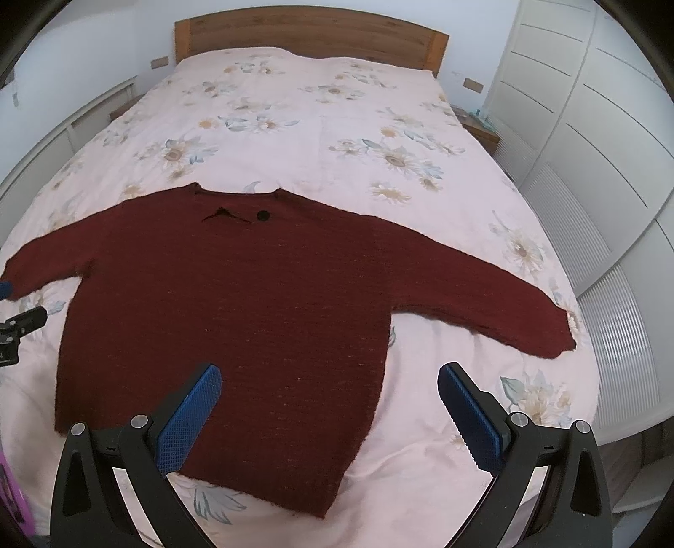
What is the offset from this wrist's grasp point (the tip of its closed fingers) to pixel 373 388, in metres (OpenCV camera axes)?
(0.047, 0.078, 0.154)

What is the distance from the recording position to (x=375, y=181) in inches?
20.14

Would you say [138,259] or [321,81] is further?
[321,81]

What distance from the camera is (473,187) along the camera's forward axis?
58.6 cm

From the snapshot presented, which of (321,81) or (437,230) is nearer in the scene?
(437,230)

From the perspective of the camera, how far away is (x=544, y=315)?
387 mm

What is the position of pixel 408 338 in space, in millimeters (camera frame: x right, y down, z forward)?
(101, 67, 335)

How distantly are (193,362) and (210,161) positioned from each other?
1.476ft

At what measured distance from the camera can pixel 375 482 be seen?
22.9 centimetres

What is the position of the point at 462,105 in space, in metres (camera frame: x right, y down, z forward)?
(0.992, -1.400, 1.441)

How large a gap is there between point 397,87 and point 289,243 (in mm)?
1197

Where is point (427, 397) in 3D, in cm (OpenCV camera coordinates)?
(11.9, 13.8, 29.3)

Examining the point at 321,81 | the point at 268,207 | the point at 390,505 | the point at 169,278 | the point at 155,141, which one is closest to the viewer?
the point at 390,505

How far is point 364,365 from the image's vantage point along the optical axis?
0.30 metres

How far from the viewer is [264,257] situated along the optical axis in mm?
364

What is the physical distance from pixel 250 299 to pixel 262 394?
0.12 meters

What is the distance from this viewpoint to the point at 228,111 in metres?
0.68

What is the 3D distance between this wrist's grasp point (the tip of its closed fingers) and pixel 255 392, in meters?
0.18

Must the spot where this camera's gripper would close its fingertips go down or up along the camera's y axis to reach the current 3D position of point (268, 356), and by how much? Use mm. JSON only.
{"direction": "down", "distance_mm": 43}

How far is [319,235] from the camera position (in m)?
0.40

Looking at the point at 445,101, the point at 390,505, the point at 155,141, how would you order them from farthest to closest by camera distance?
the point at 445,101, the point at 155,141, the point at 390,505

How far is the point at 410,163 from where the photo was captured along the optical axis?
23.15 inches

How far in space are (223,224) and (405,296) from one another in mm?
306

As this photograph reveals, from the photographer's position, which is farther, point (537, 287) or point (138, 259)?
point (537, 287)

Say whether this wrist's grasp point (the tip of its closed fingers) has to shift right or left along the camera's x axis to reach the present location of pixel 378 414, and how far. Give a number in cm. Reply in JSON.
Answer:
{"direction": "right", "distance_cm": 5.3}

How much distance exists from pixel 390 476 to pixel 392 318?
207 mm

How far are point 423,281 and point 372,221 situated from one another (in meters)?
0.13
